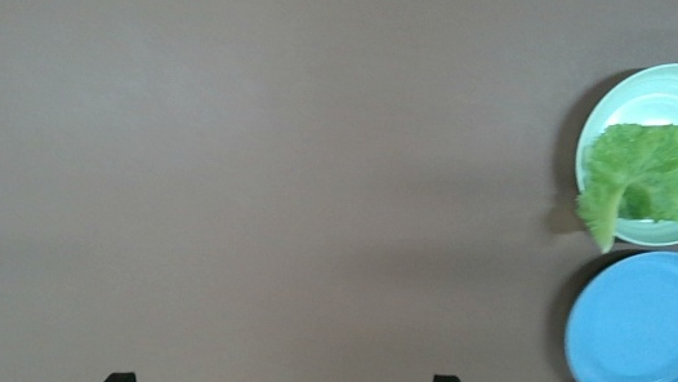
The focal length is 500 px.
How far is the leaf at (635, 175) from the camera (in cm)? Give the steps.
Physical span ≈ 11.8 cm
Edges: (614, 125), (654, 220)
Span in the image = √((654 - 614)² + (220 - 125)²) = 103 px
Depth = focal length · physical span / span in the image = 500 · 11.8 / 103 = 57.3 cm
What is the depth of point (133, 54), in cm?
55.0
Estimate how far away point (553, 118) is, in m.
0.564
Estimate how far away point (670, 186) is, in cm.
55.5
